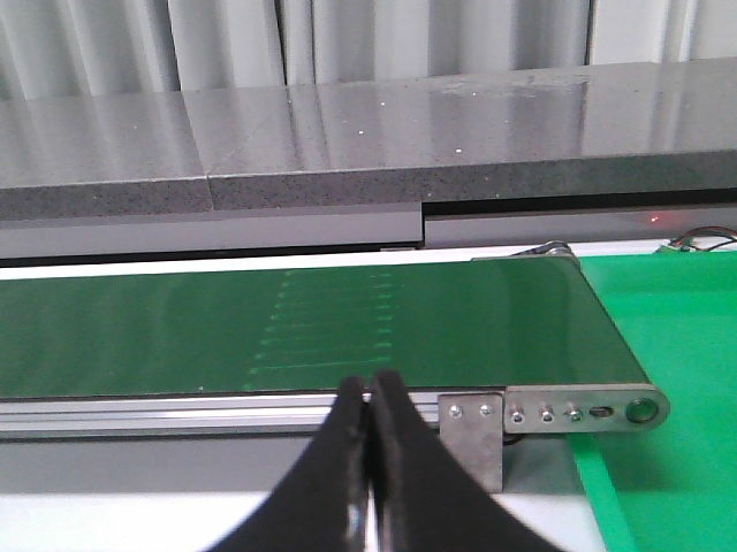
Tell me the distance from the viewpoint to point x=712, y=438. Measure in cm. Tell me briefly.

That's 34 cm.

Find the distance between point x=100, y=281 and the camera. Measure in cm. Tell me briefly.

The camera is 44 cm from point x=100, y=281.

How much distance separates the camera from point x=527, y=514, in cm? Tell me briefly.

Maybe 31 cm.

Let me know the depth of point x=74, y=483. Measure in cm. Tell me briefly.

The camera is 35 cm from point x=74, y=483.

